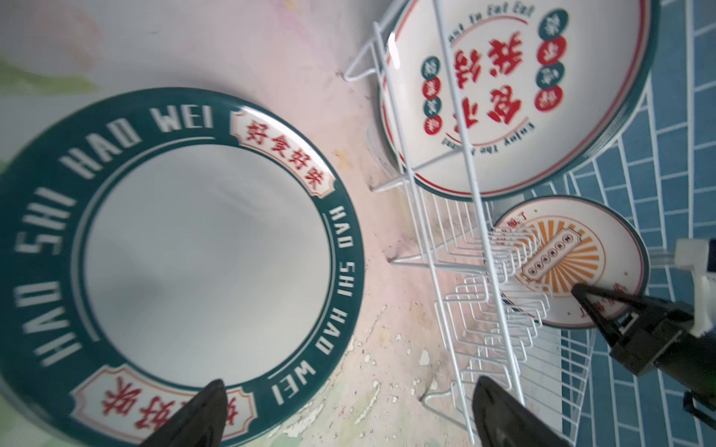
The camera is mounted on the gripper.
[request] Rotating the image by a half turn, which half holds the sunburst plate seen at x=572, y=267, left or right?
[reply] Left
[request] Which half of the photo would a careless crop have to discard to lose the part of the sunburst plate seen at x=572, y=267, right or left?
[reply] Right
